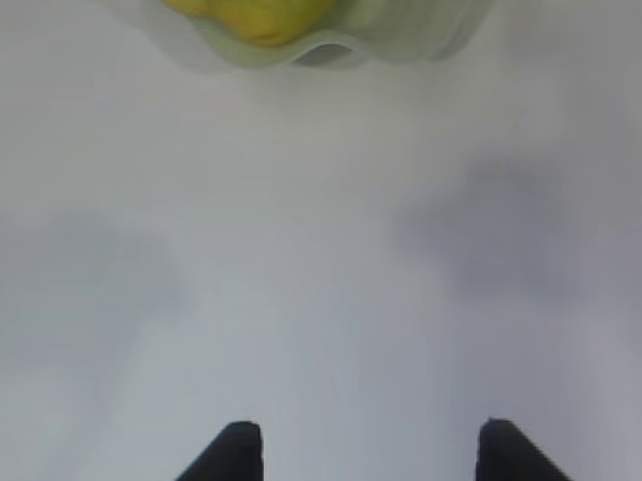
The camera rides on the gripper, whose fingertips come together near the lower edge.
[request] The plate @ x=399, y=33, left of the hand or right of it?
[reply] From what I can see, right.
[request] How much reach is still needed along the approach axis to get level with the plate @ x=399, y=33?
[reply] Approximately 26.2 centimeters.
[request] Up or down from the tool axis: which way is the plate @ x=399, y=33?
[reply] Move up.
